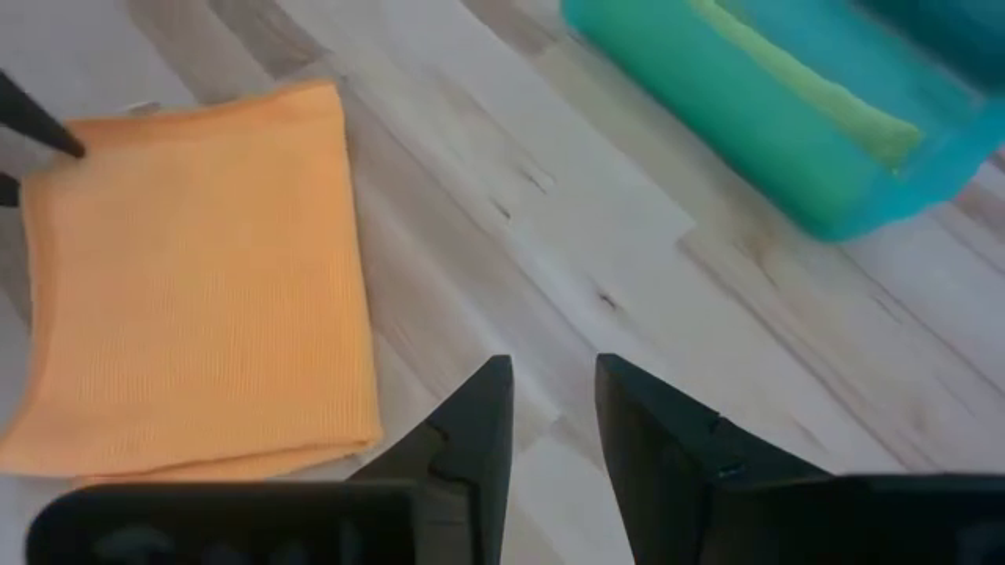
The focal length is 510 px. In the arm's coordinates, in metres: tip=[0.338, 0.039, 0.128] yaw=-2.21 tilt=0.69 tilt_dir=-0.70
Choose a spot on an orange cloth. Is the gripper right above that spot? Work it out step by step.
Orange cloth: pixel (204, 382)
Spot straight below the gripper: (511, 421)
Gap right in the picture: about -0.149 m
Gap up in the picture: about 0.018 m
Picture right, in the arm's axes = (cos(yaw), sin(yaw)) = (cos(-2.21), sin(-2.21)) = (-0.597, -0.803)
Picture up, in the arm's axes = (-sin(yaw), cos(yaw)) = (0.803, -0.597)
Move = gap right * picture right + gap up * picture up = -0.149 * (-0.597, -0.803) + 0.018 * (0.803, -0.597) = (0.103, 0.109) m
New position = tip + move = (0.338, 0.039) + (0.103, 0.109) = (0.441, 0.148) m
Length of the move = sqrt(0.103^2 + 0.109^2) = 0.150 m
Lined up (within 0.02 m)? 0.150 >= 0.02, so no
